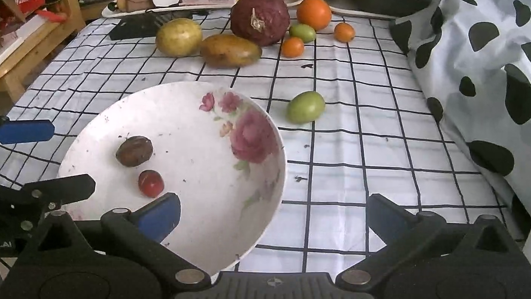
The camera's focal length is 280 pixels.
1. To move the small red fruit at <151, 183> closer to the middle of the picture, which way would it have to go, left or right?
right
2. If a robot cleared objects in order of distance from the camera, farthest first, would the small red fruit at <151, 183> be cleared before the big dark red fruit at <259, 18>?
no
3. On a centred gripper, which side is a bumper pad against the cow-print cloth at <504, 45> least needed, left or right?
left
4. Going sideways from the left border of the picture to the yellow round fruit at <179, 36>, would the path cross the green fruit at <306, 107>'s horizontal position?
no
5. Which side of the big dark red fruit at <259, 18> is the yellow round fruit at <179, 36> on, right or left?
left
